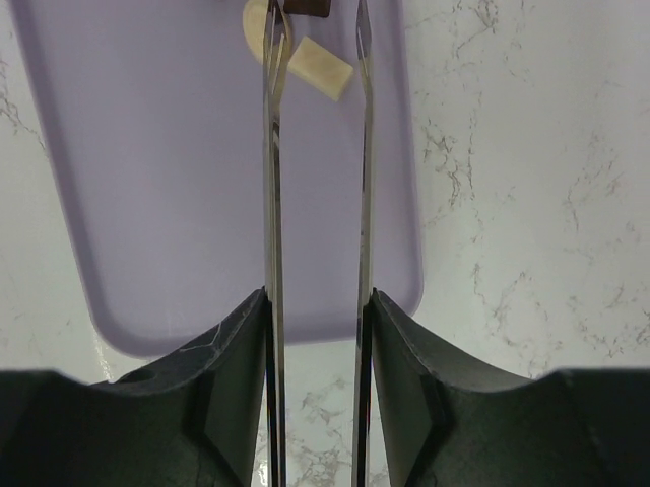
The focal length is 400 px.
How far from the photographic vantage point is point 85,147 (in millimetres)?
250

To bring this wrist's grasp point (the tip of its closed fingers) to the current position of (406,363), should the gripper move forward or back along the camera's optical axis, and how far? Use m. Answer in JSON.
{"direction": "back", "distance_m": 0.065}

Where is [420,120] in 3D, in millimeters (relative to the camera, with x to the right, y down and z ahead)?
(60, -76, 243)

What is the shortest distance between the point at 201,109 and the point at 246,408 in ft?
0.646

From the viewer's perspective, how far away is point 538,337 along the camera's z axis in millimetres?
273

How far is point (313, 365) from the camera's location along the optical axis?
282mm

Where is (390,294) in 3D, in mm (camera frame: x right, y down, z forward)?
(45, 33, 265)

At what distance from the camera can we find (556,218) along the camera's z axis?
0.255 metres

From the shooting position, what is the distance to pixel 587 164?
247mm

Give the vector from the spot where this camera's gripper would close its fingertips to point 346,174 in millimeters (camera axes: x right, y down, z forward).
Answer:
(17, -65, 100)

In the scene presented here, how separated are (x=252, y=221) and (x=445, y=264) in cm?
13.0

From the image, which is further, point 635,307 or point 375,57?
point 635,307

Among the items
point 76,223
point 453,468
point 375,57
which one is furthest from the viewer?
point 76,223

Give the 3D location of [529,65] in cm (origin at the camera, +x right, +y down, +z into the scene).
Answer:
(12.4, -10.7, 23.5)

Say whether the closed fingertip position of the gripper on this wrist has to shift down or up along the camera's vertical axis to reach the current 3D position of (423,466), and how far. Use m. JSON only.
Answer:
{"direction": "down", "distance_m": 0.020}

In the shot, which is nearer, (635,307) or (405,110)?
(405,110)

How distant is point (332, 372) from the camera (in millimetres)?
283

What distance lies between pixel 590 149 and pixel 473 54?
0.311 feet

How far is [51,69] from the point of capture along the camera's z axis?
0.241 m

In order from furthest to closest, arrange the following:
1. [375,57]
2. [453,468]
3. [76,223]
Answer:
1. [76,223]
2. [375,57]
3. [453,468]

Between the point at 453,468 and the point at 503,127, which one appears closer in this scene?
the point at 453,468

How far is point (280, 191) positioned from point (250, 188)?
0.020 m

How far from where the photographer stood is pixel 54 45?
23.7 cm

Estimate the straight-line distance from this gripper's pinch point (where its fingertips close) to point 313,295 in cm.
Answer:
11.9

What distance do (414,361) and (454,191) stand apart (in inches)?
7.53

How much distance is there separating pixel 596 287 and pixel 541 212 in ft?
0.218

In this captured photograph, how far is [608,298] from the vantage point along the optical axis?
0.872 feet
